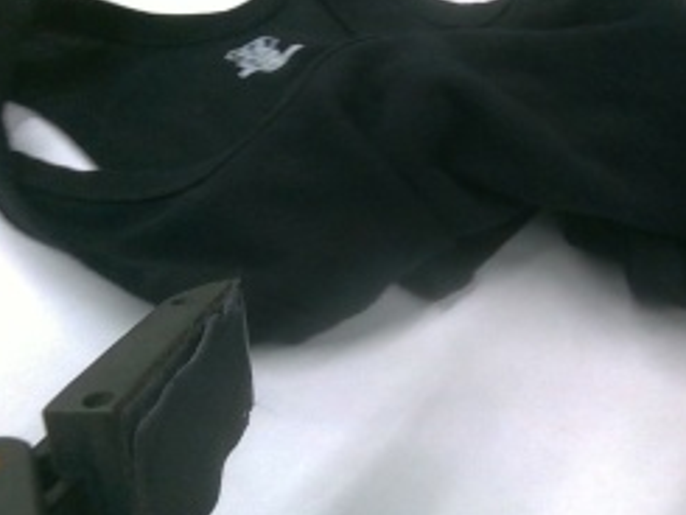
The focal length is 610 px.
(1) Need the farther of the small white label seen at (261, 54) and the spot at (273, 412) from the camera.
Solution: The small white label seen at (261, 54) is the more distant one.
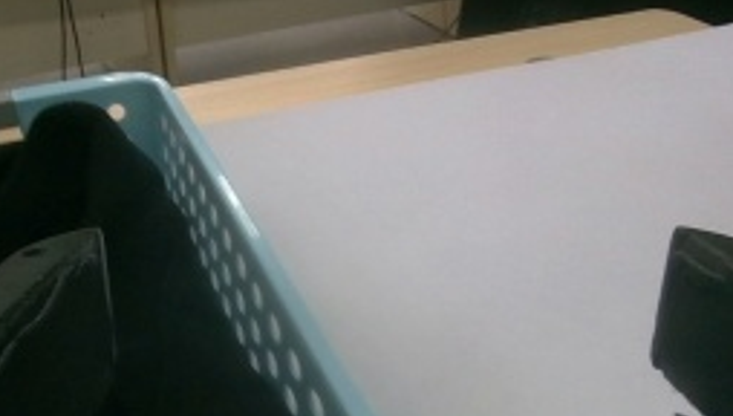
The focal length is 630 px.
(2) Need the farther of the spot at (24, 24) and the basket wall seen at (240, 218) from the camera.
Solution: The spot at (24, 24) is the more distant one.
